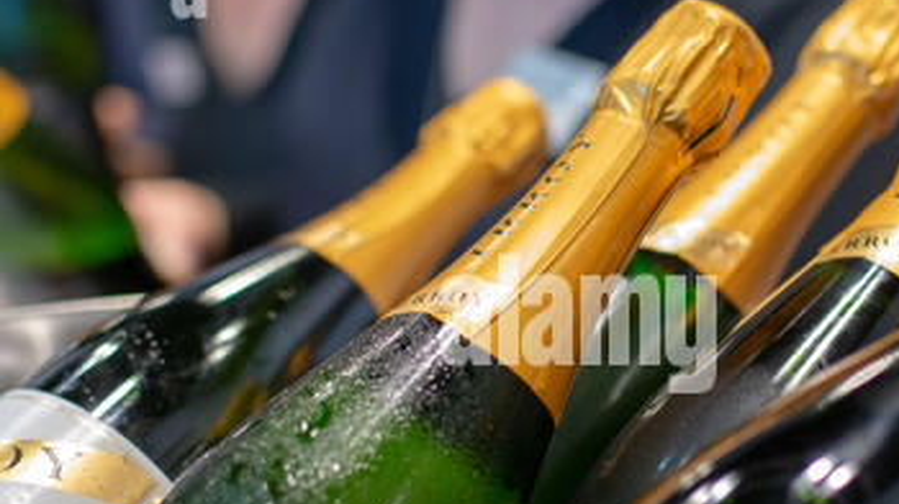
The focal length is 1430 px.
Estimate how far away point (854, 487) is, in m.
0.271
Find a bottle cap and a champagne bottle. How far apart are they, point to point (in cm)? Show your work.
Bottle cap: pixel (692, 75), depth ~ 33.9 cm
Champagne bottle: pixel (746, 217), depth ~ 37.7 cm
Offset across the image ~ 3.4 cm
Depth offset = 37.7 - 33.9 = 3.8 cm
Straight-line distance = sqrt(offset across the image**2 + depth offset**2) = sqrt(3.4**2 + 3.8**2) = 5.1 cm
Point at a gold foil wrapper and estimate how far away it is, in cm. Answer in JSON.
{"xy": [599, 196], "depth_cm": 33.3}
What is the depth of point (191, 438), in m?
0.378
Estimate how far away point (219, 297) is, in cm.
42.1
